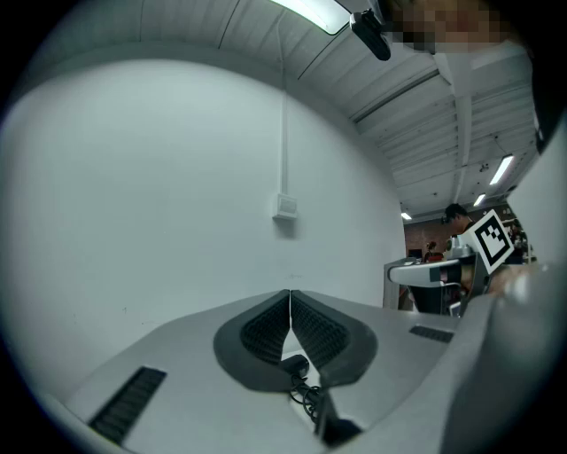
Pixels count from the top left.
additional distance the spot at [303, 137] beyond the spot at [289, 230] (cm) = 14
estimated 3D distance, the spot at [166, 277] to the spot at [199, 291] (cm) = 10
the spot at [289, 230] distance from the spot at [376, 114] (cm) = 165
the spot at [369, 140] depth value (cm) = 138
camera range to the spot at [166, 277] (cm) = 29
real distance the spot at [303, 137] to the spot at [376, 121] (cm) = 114
